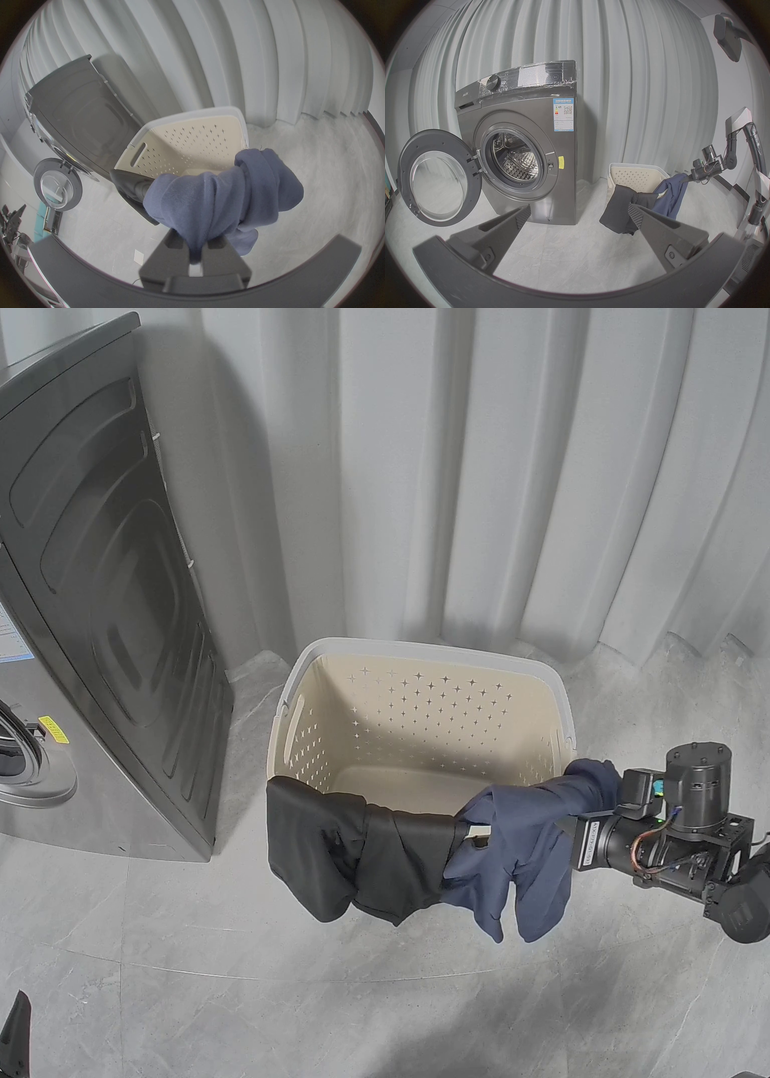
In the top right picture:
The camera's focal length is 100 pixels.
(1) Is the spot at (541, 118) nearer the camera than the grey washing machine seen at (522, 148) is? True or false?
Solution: True.
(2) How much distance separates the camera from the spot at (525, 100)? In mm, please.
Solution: 306 millimetres.
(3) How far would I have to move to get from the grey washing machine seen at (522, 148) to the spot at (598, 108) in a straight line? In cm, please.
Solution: 64.1 centimetres.
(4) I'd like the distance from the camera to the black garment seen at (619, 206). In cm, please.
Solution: 43.3 centimetres.
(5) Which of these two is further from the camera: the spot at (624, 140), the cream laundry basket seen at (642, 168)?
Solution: The spot at (624, 140).
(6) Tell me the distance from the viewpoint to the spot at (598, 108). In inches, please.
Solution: 29.1 inches.
